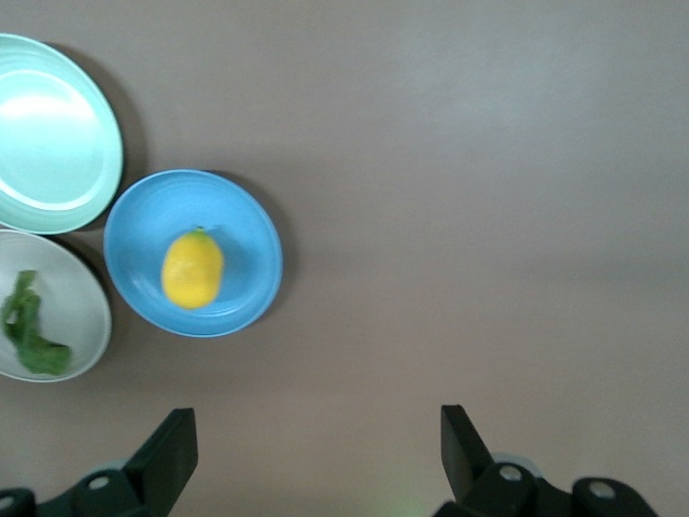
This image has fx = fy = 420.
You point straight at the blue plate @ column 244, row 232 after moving 10.1 centimeters to the left and 5.5 centimeters up.
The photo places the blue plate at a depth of 47.0 centimeters.
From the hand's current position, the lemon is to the left.
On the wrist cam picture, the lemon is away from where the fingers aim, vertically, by 1.9 centimeters up.
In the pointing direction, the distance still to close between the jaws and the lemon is 27.3 centimeters.
